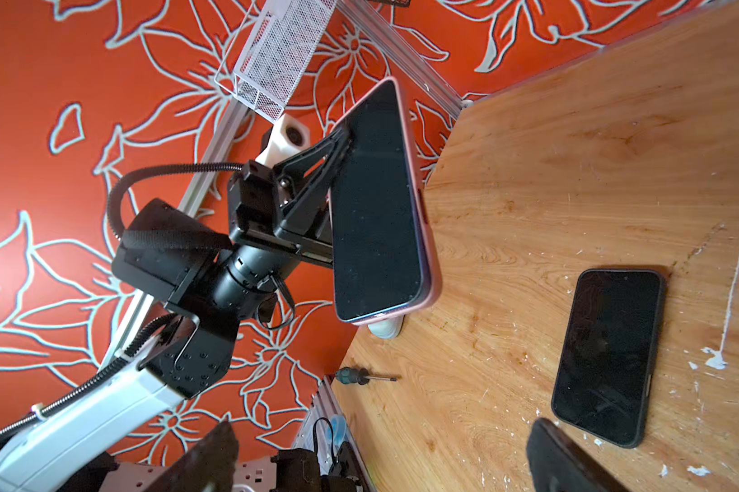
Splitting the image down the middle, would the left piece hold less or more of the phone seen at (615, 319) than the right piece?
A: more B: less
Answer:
B
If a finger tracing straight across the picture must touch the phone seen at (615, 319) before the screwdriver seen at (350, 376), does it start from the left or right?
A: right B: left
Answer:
A
